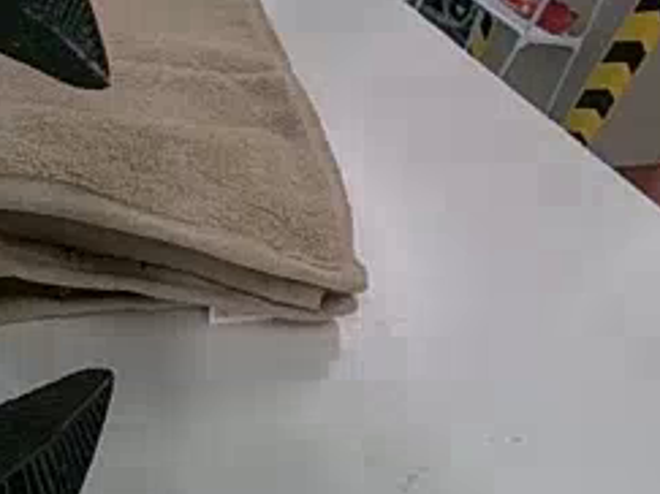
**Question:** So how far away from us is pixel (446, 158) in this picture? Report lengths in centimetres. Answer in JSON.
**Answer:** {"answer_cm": 40.4}

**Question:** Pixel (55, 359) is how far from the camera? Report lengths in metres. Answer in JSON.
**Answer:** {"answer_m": 0.212}

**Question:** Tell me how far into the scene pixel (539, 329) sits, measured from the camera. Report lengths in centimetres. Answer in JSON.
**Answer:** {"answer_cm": 30.0}

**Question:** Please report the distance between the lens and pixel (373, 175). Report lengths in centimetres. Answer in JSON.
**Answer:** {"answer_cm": 36.4}

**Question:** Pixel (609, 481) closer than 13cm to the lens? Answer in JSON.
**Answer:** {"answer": false}

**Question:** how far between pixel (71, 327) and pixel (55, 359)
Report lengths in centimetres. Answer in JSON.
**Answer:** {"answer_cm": 1.6}

